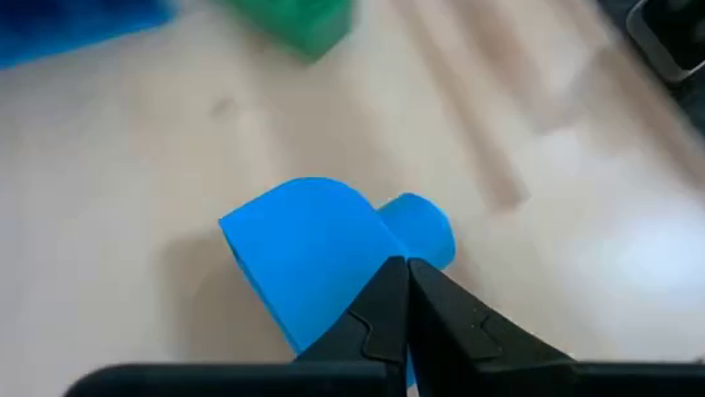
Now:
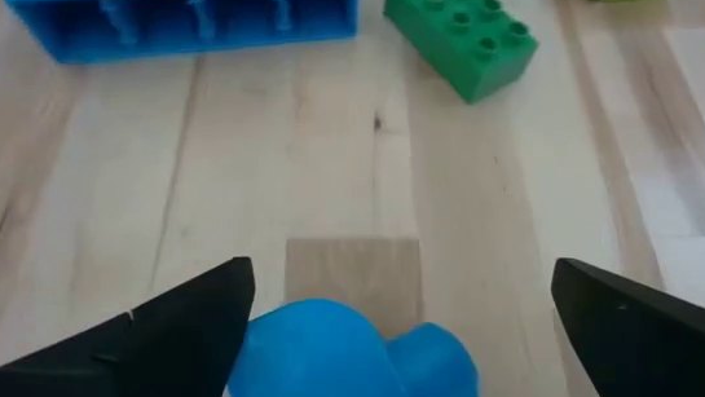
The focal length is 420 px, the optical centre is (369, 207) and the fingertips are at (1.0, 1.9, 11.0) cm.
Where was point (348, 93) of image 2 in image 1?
[185, 77]
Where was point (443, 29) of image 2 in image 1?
out of view
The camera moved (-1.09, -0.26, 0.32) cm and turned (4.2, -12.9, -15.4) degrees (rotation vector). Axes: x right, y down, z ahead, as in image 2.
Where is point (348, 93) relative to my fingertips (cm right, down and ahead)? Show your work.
In image 1: (185, 77)
Lens distortion: small
With the camera's turn undone = (185, 77) rotated by (-4.2, 12.9, 15.4) degrees = (324, 88)
Disparity in x = 324 - 348 = -24 px
Pixels from centre = 324 - 369 = -45 px
Depth = (focal length * move right - pixels from centre * move ahead) / disparity = (420 * (-1.09) - (-45) * 0.32) / (-24) = (-457.8 - (-14.4)) / (-24) = -443.4 / (-24) = 18.5 cm
Right of the camera = (x - centre x) * depth / focal length = (348 - 369) * 18.5 / 420 = -0.9 cm
Down from the camera = (y - centre y) * depth / focal length = (93 - 207) * 18.5 / 420 = -5.0 cm
Offset = (right, down, depth) - fingertips = (-0.9, -5.0, 18.5) - (1.0, 1.9, 11.0) = (-1.9, -6.9, 7.5) cm
Would closing now pinch that exact spot? no
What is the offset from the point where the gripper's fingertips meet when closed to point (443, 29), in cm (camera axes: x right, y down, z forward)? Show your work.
In image 1: out of view, so can't triangulate
Depth: about 17.2 cm
Right of the camera = (x - centre x) * depth / focal length = (443 - 369) * 17.2 / 420 = 3.0 cm
Down from the camera = (y - centre y) * depth / focal length = (29 - 207) * 17.2 / 420 = -7.3 cm
Offset = (right, down, depth) - fingertips = (3.0, -7.3, 17.2) - (1.0, 1.9, 11.0) = (2.0, -9.2, 6.2) cm
Would closing now pinch that exact spot? no
